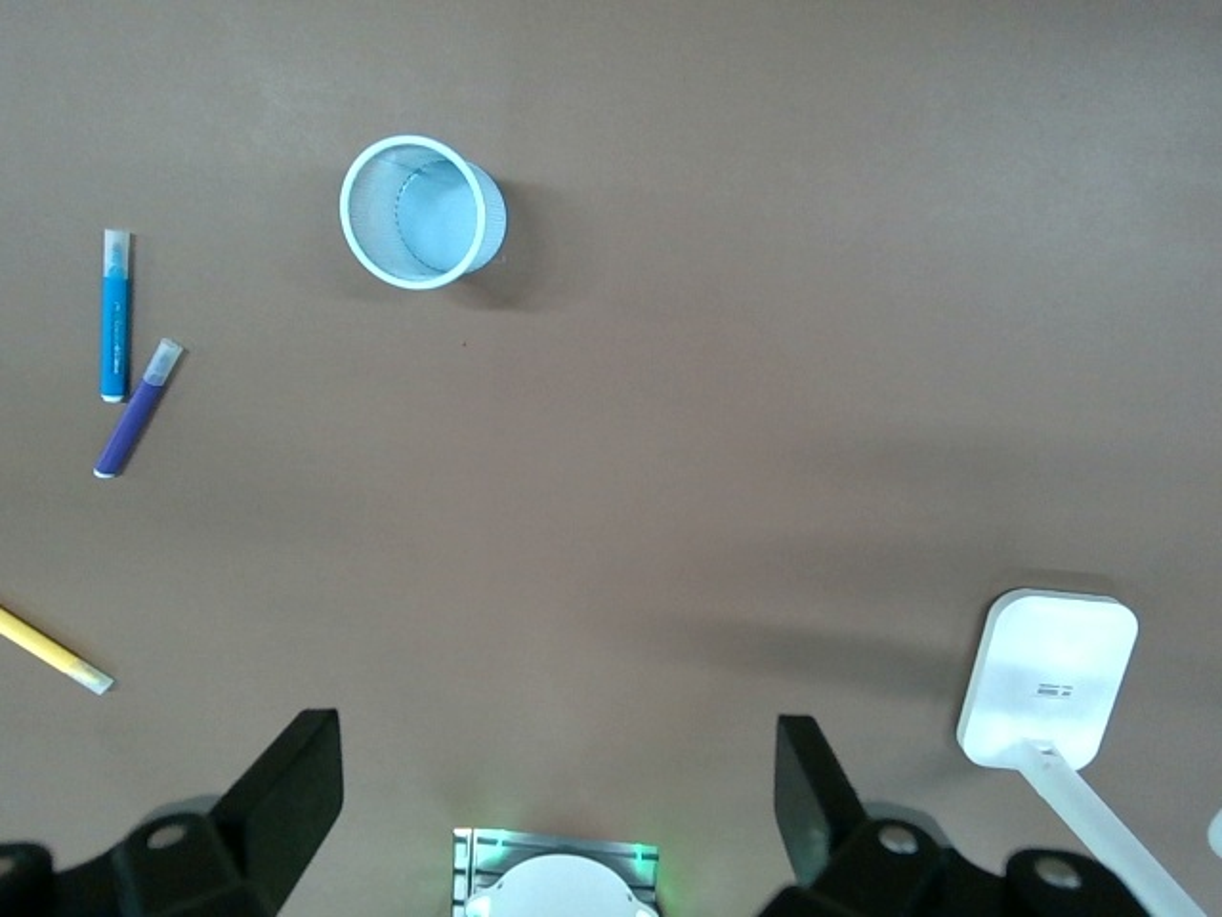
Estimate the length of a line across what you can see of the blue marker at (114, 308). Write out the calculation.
True size ≈ 13.2 cm
Endpoints: (114, 230), (114, 402)
Size in pixels = 402 - 230 = 172 px
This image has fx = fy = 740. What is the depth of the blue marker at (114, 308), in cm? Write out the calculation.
Distance from the camera = focal length × true size / size in pixels = 740 × 13.2 / 172 = 56.8 cm
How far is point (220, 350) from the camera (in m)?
0.577
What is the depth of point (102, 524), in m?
0.623
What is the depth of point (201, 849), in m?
0.104
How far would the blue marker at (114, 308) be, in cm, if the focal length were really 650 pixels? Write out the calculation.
Distance from the camera = focal length × true size / size in pixels = 650 × 13.2 / 172 = 49.9 cm
